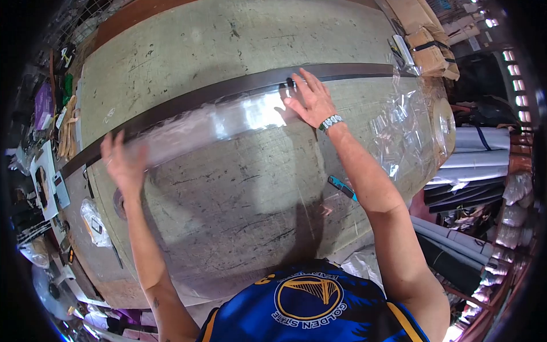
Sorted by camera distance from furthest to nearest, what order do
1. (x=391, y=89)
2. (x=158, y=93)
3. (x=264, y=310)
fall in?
(x=391, y=89) > (x=158, y=93) > (x=264, y=310)

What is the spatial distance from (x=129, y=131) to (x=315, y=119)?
49.7 cm

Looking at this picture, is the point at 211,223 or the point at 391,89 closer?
the point at 211,223

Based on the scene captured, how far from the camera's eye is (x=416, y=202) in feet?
6.06

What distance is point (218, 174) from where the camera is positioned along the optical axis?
1.428 ft

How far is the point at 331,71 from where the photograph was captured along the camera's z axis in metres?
0.49

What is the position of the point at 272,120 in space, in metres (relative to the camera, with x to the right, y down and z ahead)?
(-0.003, -0.132, 0.451)

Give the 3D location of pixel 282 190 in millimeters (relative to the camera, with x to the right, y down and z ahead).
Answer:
(24, 53, 483)

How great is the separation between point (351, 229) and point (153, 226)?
2.075 ft

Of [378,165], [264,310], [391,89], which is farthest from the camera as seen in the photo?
[391,89]

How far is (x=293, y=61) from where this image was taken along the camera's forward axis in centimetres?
45.3

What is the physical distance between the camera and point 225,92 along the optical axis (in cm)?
41.8

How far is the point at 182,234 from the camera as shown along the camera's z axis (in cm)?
41.8

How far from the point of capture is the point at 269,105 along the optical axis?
44.4 cm

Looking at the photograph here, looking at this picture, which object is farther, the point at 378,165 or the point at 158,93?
the point at 158,93

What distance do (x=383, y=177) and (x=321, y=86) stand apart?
0.27 metres

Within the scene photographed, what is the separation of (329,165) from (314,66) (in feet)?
1.04

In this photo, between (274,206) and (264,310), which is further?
(274,206)

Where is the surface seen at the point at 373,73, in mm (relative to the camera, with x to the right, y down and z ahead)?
(391, -381, 531)

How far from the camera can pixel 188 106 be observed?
397mm

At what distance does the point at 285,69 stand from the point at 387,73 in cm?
47.5

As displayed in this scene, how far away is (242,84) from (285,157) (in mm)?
234

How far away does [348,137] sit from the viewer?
0.35 metres
